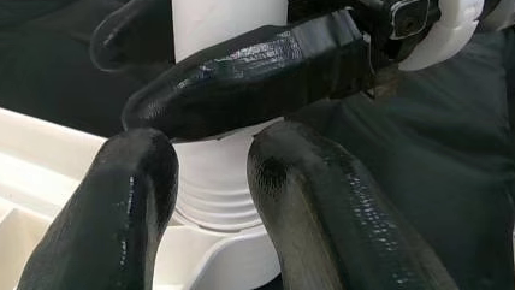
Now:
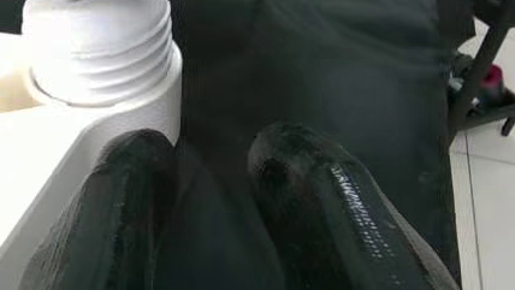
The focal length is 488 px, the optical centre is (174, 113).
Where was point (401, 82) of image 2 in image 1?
[467, 188]
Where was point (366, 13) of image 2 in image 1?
[436, 120]
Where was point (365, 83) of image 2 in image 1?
[431, 187]
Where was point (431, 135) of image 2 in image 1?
[494, 242]
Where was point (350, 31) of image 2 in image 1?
[420, 137]
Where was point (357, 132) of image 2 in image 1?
[422, 234]
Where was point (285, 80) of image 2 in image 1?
hidden
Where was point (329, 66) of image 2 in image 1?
[398, 169]
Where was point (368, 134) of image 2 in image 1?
[432, 236]
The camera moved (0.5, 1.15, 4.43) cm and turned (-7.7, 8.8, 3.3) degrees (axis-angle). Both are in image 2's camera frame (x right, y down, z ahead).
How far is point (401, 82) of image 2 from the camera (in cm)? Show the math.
In image 1: (467, 188)
Lens distortion: small
Without the rotation = (467, 188) rotated by (7.7, -8.8, -3.3) degrees = (373, 105)
Parallax in x = 373 - 401 = -28 px
Pixels from centre = 373 - 174 = 199 px
Depth = (focal length * move right - pixels from centre * move ahead) / parallax = (488 * 0.5 - 199 * 4.43) / (-28) = (244 - 881.57) / (-28) = -637.57 / (-28) = 22.8 cm
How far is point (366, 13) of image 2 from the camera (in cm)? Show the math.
In image 1: (436, 120)
Lens distortion: small
Without the rotation = (436, 120) rotated by (7.7, -8.8, -3.3) degrees = (346, 44)
Parallax in y = 44 - 13 = 31 px
Pixels from centre = 44 - 113 = -69 px
Depth = (focal length * move down - pixels from centre * move ahead) / parallax = (488 * 1.15 - (-69) * 4.43) / 31 = (561.2 - (-305.67)) / 31 = 866.87 / 31 = 28.0 cm
